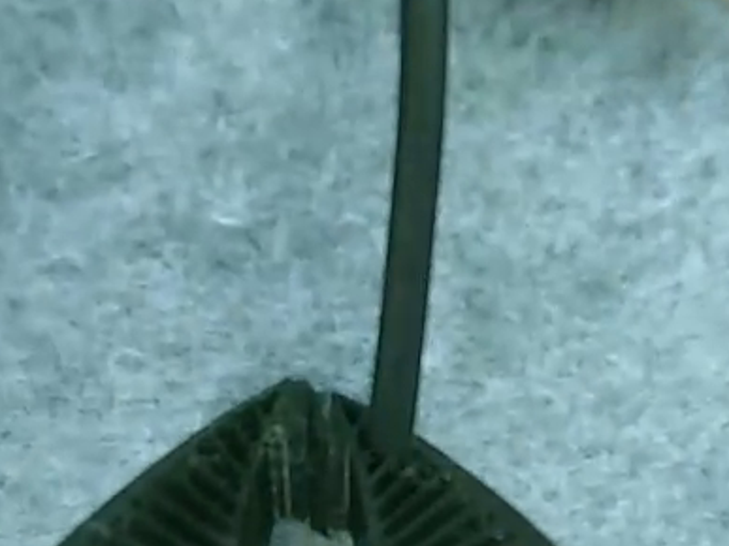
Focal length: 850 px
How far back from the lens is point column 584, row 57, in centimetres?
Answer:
10.0
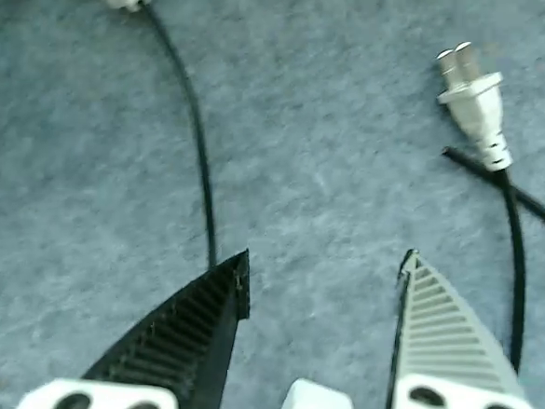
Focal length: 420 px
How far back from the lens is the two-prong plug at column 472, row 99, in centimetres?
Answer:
17.3
